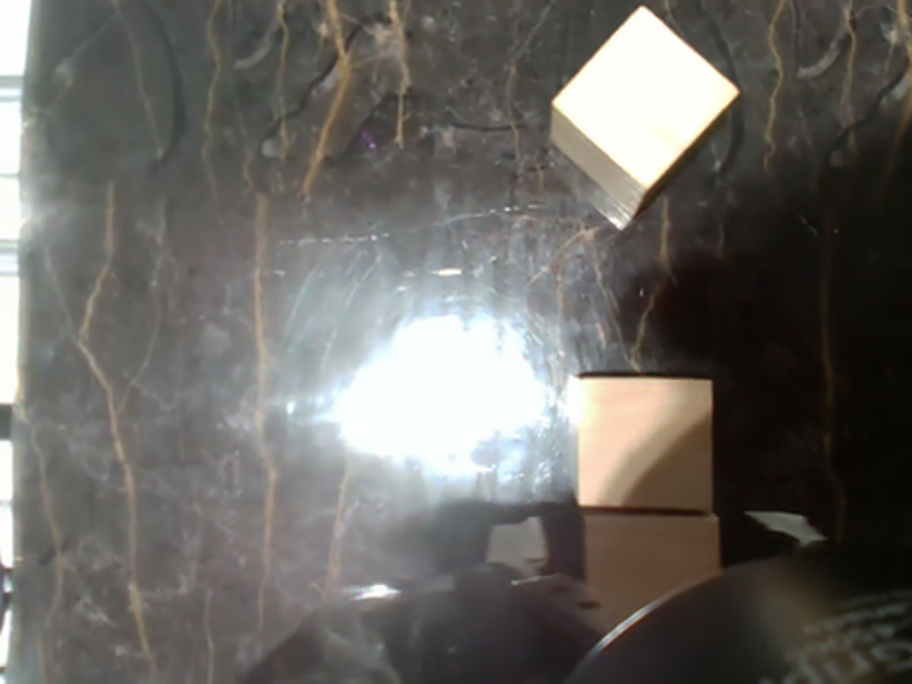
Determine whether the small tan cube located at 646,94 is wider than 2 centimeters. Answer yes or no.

yes

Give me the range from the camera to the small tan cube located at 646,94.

approx. 19.3 centimeters

